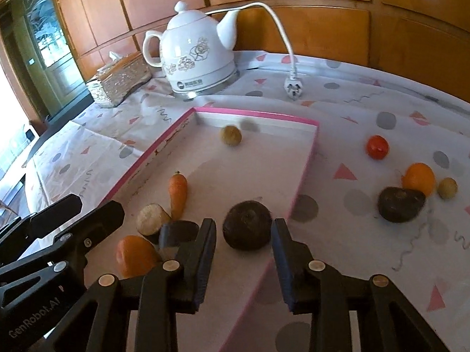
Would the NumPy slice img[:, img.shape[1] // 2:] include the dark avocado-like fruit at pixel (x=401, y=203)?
Yes
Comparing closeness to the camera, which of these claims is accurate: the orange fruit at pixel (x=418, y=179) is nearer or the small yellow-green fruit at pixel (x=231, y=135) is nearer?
The orange fruit is nearer
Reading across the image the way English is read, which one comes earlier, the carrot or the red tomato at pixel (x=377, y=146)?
The carrot
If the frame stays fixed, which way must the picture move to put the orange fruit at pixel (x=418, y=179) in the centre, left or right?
Left
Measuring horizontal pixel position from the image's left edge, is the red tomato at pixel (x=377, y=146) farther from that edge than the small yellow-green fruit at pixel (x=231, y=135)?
Yes
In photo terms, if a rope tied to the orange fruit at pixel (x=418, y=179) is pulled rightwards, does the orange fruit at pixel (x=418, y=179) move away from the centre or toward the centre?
Away from the centre
